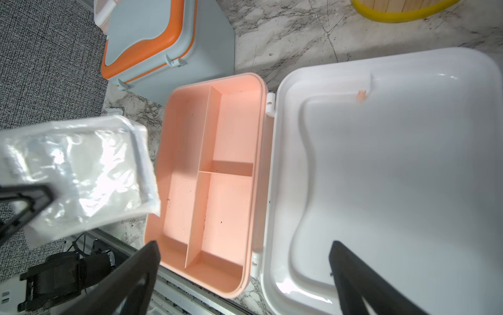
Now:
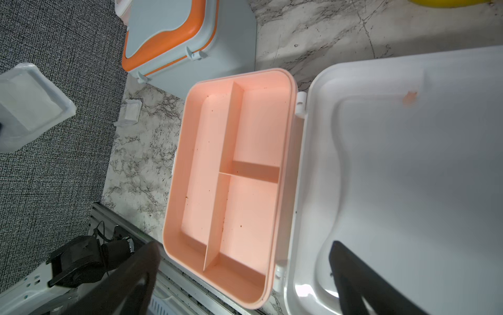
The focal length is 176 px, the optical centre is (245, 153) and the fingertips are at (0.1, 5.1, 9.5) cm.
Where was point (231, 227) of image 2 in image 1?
[211, 224]
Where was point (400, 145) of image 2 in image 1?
[356, 139]
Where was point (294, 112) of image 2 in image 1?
[265, 111]
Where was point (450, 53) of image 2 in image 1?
[392, 57]
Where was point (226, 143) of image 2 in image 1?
[205, 144]
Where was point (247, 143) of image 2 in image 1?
[224, 143]
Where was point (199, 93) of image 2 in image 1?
[179, 98]
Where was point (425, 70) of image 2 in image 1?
[371, 72]
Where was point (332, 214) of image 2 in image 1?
[301, 203]
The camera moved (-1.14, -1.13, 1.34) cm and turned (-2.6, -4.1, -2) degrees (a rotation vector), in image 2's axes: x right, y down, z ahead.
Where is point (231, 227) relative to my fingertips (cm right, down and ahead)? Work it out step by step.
Same point in image 1: (211, 224)
Lens distortion: small
With the camera's turn undone = (211, 224) rotated by (2.6, 4.1, 2) degrees = (222, 213)
Parallax in y = 213 - 227 = -14 px
Pixels from centre = 213 - 153 = 60 px
Depth = (focal length × move down - pixels from centre × move ahead) / parallax = (176 × (-1.13) - 60 × 1.34) / (-14) = (-198.88 - 80.4) / (-14) = -279.28 / (-14) = 19.9 cm
Right of the camera ≈ -1.6 cm
Down from the camera ≈ 7.8 cm
From the fingertips = (right, down, depth) - fingertips = (-1.6, 7.8, 19.9) - (0.1, 5.1, 9.5) = (-1.7, 2.7, 10.4) cm
Between the fingers? no
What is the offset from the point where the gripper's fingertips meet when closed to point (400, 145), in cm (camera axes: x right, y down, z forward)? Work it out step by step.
Same point in image 1: (356, 139)
Lens distortion: small
With the camera's turn undone = (356, 139) rotated by (2.6, 4.1, 2) degrees = (376, 134)
Parallax in x = 376 - 400 = -24 px
Pixels from centre = 376 - 245 = 131 px
Depth = (focal length × move right - pixels from centre × move ahead) / parallax = (176 × (-1.14) - 131 × 1.34) / (-24) = (-200.64 - 175.54) / (-24) = -376.18 / (-24) = 15.7 cm
Right of the camera = (x - centre x) × depth / focal length = (400 - 245) × 15.7 / 176 = 13.8 cm
Down from the camera = (y - centre y) × depth / focal length = (145 - 153) × 15.7 / 176 = -0.7 cm
From the fingertips = (right, down, depth) - fingertips = (13.8, -0.7, 15.7) - (0.1, 5.1, 9.5) = (13.7, -5.8, 6.2) cm
Between the fingers? no
